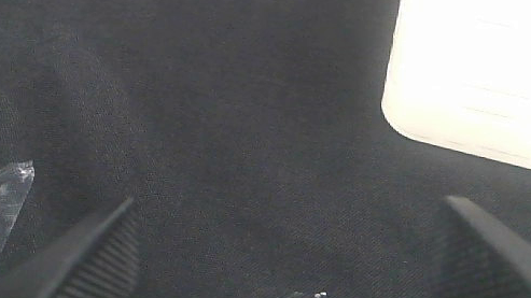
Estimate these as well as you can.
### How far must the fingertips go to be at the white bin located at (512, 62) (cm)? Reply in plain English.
25 cm, roughly.

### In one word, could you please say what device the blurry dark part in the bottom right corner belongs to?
Gripper

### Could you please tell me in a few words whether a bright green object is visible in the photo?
No, there isn't one

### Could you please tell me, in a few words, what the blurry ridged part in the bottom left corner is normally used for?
Grasping and holding objects

